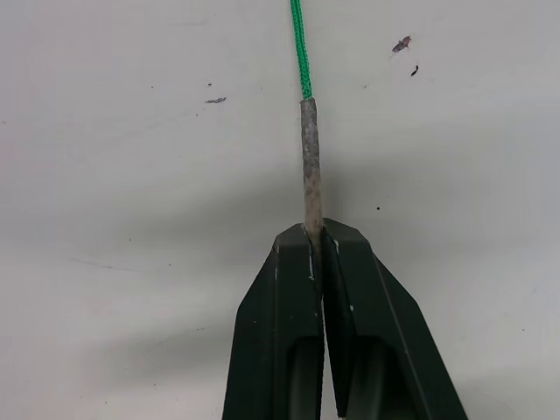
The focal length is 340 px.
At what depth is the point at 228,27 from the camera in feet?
0.344

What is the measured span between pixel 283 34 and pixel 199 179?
52mm

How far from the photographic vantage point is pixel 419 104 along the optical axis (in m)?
0.106

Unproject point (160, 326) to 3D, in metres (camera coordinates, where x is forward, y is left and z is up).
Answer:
(0.099, 0.035, -0.035)

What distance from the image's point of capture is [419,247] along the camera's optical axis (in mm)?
102

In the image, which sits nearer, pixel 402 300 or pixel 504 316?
pixel 402 300

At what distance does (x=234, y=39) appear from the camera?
4.12 inches

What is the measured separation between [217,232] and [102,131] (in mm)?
46

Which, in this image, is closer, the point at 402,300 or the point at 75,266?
the point at 402,300

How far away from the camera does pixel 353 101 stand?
10.4cm

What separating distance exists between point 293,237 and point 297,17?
0.069 metres

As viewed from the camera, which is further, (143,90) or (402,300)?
(143,90)

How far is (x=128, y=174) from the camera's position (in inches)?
3.99

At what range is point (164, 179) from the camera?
0.101m

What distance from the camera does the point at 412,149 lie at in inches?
4.12

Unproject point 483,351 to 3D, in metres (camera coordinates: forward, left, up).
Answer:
(0.102, -0.061, -0.043)

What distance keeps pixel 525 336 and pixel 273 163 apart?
3.67 inches

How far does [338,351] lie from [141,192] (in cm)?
7.0

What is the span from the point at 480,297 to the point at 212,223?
84mm

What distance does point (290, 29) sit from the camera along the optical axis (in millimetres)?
105

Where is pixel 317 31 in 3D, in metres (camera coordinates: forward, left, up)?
(0.105, -0.011, 0.054)
